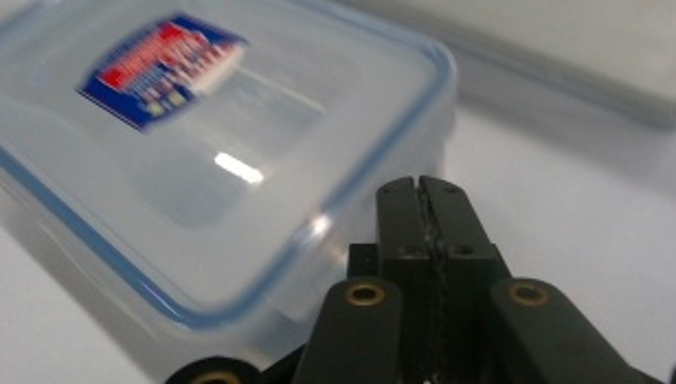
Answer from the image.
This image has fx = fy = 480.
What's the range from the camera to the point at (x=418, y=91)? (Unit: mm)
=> Approximately 158 millimeters.
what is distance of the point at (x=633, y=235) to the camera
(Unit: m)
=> Approximately 0.182 meters.
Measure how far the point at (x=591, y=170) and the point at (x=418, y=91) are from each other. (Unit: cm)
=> Approximately 9.9 centimeters.
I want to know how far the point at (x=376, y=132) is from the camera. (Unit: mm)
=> Approximately 150 millimeters.
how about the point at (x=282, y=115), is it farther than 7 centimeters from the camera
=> Yes.
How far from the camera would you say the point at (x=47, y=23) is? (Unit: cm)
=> Approximately 21.5 centimeters.
